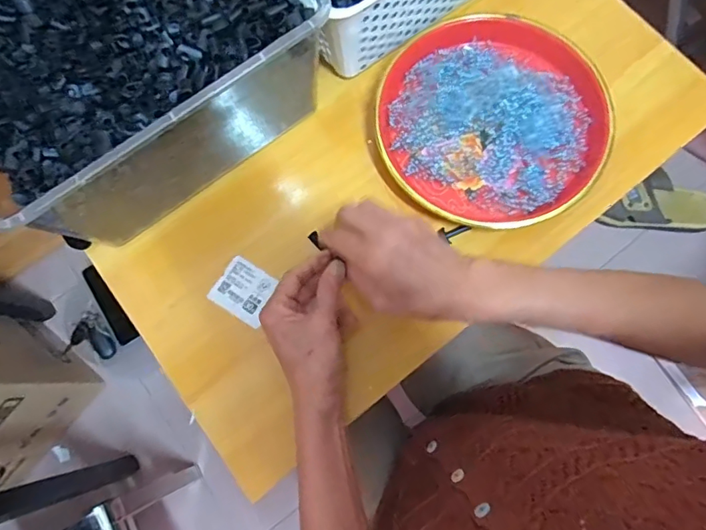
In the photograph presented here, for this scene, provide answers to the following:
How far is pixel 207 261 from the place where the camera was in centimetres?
50.4

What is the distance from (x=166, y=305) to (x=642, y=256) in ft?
2.867

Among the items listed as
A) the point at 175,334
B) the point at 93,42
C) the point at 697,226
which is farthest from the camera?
the point at 697,226

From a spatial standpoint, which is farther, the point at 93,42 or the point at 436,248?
the point at 93,42

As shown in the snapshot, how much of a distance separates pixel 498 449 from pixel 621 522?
0.145 metres

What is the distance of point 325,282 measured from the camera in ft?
1.330

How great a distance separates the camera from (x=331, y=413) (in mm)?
386

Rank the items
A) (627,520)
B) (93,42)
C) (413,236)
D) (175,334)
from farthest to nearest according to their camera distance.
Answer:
(175,334)
(93,42)
(413,236)
(627,520)

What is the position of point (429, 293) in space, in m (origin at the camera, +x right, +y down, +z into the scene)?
(0.057, 0.022, 0.371)

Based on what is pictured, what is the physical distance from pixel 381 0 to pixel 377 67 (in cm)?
9.6

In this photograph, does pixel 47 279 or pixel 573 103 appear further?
pixel 47 279

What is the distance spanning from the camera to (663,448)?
27.5cm

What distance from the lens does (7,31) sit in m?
0.396

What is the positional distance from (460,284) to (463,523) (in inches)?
6.45

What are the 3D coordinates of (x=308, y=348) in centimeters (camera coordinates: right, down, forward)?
(-3.4, 6.6, 39.2)

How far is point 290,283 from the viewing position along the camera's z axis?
422 millimetres

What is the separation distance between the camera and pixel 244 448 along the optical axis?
0.456 meters

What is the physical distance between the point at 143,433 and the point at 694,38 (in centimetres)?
137.0

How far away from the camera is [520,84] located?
1.610ft

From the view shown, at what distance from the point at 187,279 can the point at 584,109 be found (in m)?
0.427

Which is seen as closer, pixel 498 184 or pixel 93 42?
pixel 93 42

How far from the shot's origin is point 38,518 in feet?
3.013

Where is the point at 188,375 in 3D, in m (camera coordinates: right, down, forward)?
(-0.152, 0.104, 0.468)
